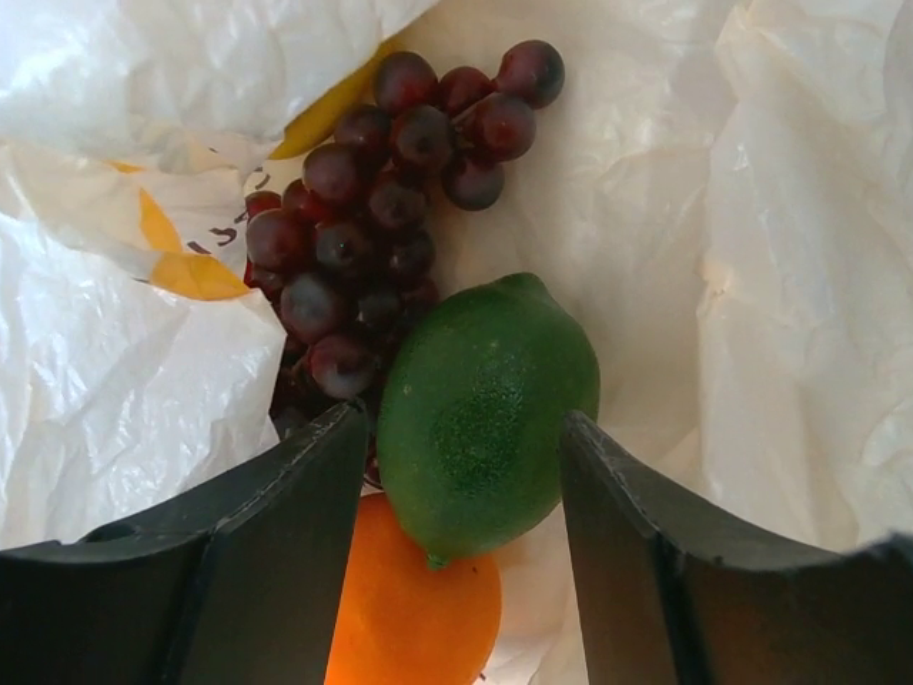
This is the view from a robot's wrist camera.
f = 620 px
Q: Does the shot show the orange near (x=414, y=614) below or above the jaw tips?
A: below
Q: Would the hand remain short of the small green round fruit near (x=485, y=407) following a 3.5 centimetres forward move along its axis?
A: no
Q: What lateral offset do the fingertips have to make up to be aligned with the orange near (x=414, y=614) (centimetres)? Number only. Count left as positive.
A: 1.5
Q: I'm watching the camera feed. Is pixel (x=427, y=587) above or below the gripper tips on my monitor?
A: below
